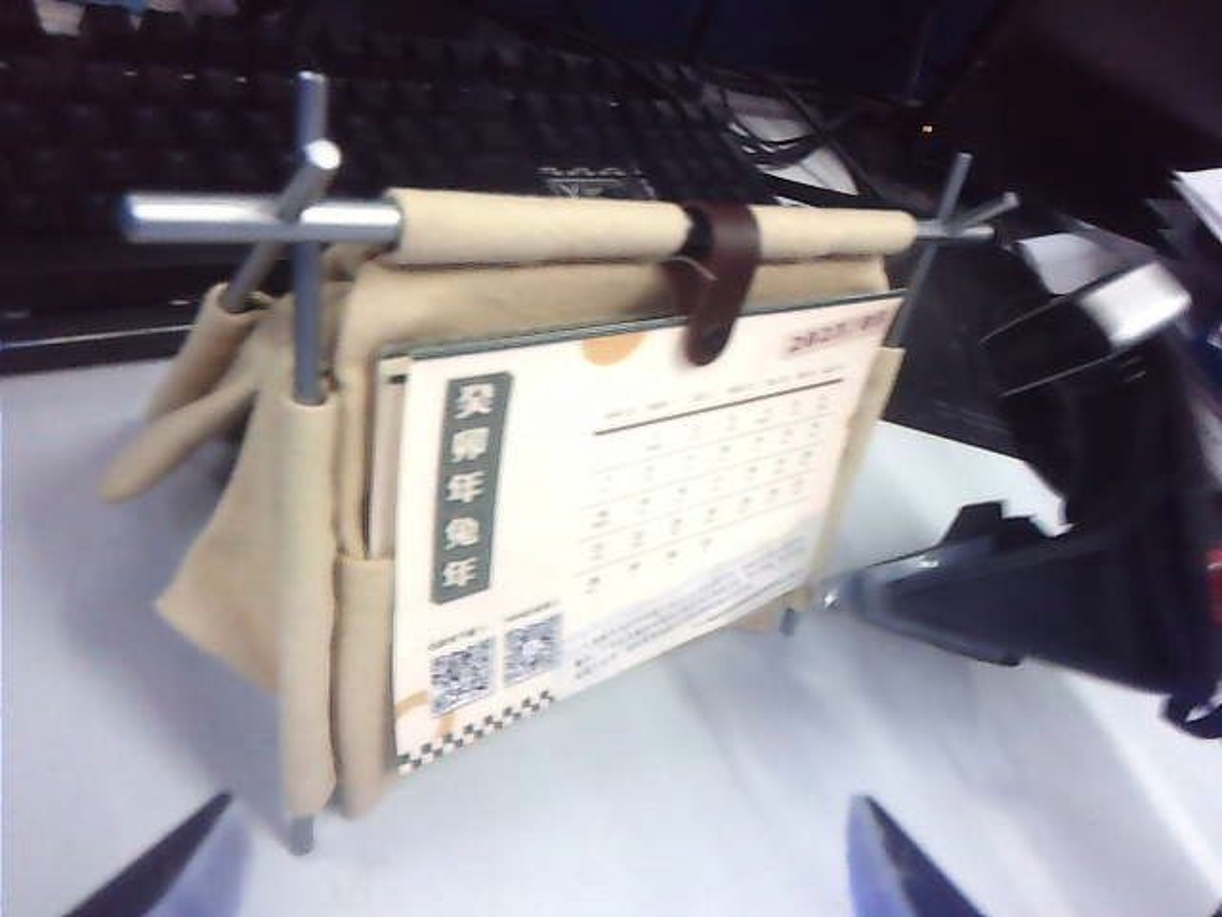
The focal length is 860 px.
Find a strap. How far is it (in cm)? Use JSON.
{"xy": [715, 272], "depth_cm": 19.7}
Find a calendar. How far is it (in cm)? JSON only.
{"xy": [604, 497], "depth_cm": 22.0}
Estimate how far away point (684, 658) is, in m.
0.31
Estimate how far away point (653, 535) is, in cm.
24.4
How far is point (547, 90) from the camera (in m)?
0.40
